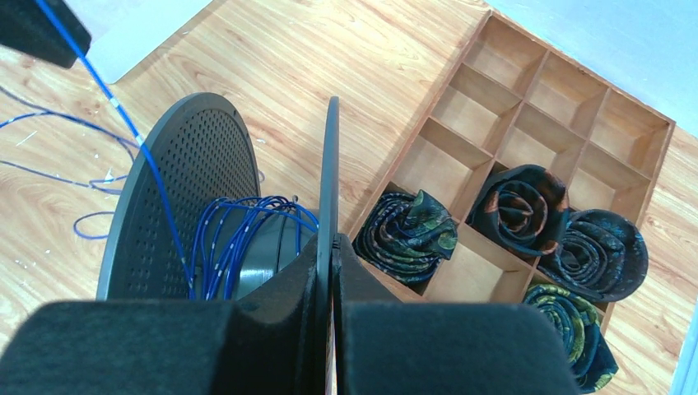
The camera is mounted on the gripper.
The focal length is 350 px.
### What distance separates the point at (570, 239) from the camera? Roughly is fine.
37 centimetres.

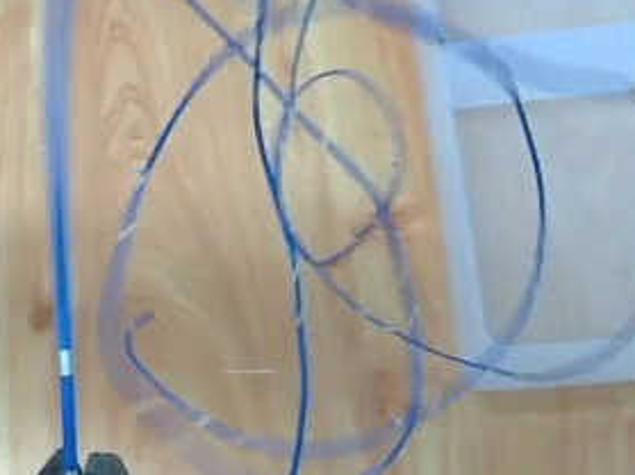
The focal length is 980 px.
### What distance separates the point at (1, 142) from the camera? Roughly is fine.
51 centimetres.

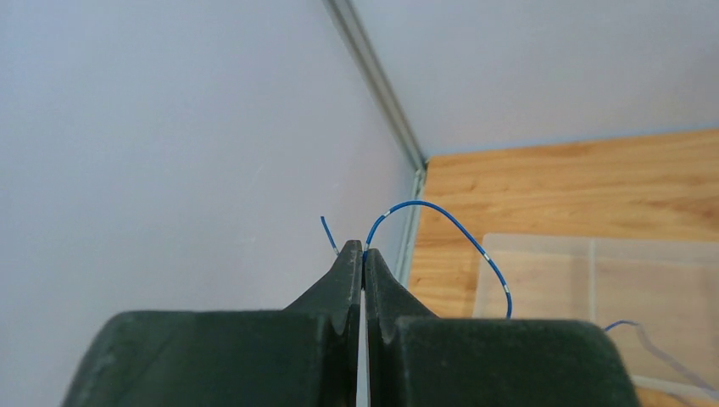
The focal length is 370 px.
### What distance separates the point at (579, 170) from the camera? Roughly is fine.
61 centimetres.

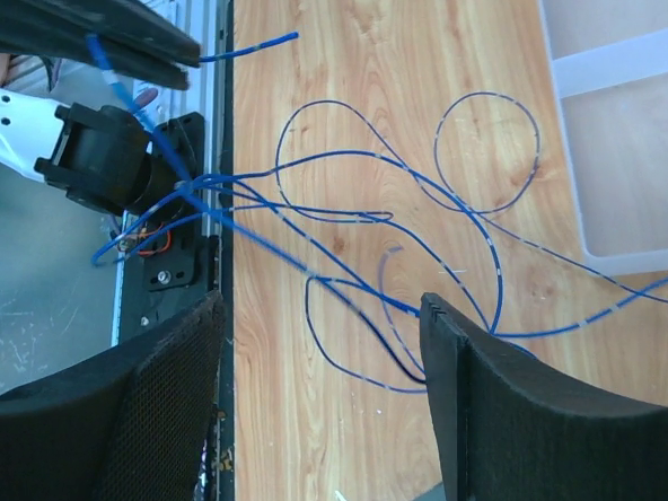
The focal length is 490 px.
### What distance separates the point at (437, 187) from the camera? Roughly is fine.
41 centimetres.

